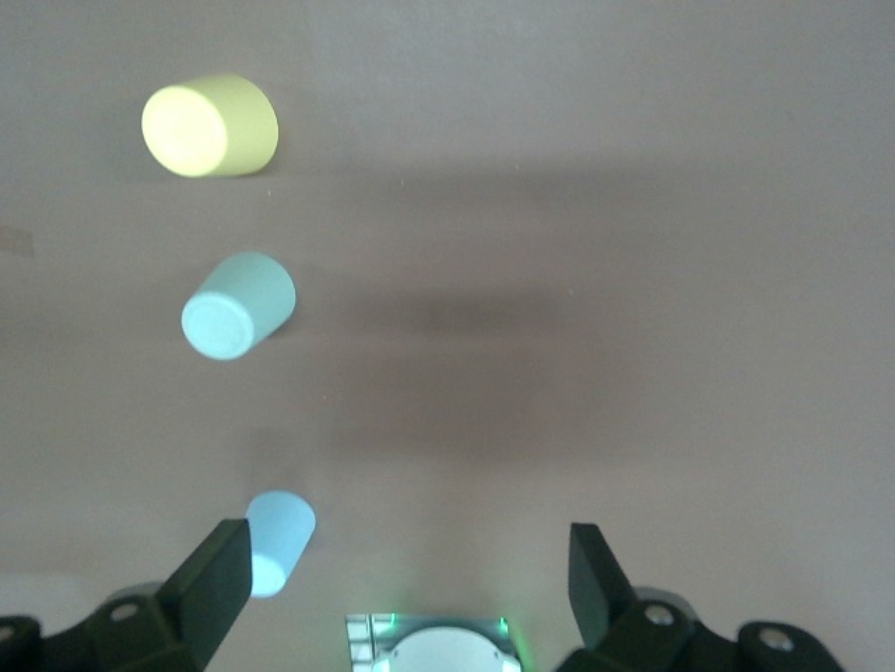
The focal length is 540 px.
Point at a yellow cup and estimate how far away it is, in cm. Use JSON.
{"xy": [210, 125], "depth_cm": 35.3}
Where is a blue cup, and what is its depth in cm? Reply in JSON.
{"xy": [244, 301], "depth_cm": 41.8}
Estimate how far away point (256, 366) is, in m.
0.521
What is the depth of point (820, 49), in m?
0.401
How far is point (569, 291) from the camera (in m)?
0.483
